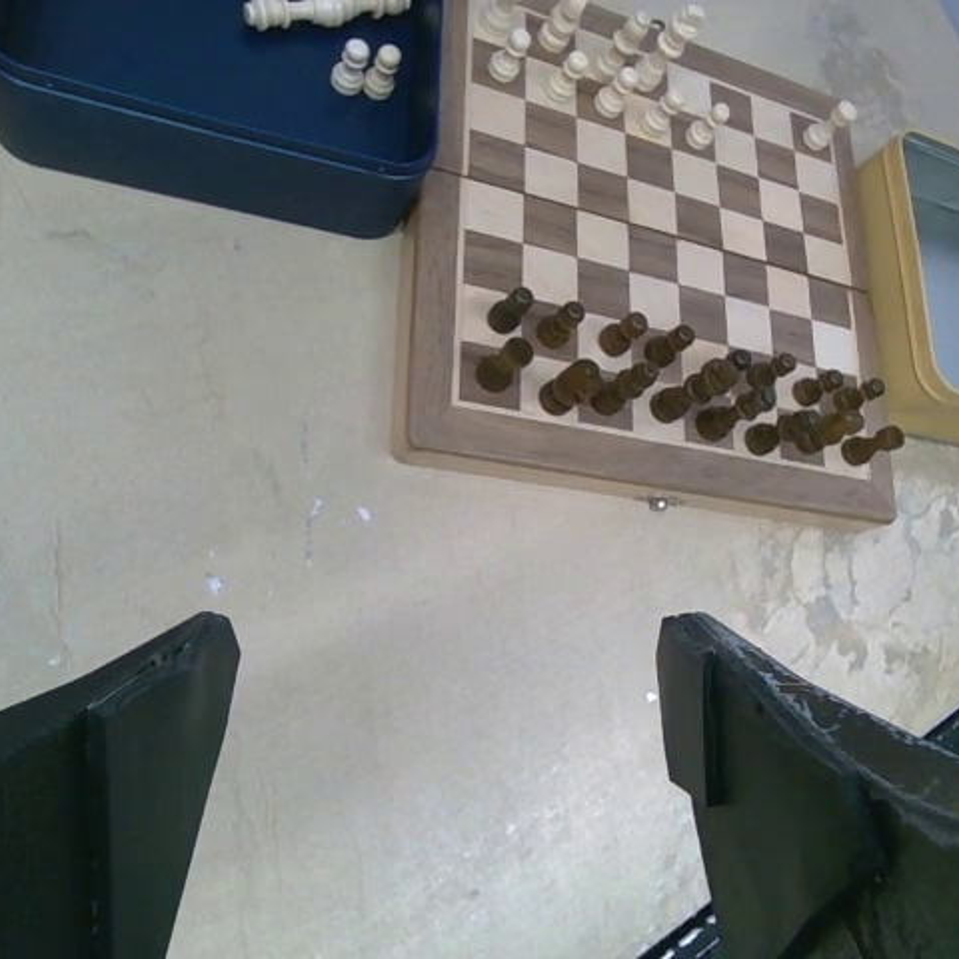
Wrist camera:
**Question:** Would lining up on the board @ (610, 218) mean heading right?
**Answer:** yes

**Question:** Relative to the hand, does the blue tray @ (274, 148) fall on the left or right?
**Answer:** left

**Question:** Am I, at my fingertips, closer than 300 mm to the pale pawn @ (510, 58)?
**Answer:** no

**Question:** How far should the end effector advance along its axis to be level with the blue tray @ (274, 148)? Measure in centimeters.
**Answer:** about 26.2 cm

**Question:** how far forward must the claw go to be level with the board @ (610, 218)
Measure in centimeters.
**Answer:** about 32.9 cm

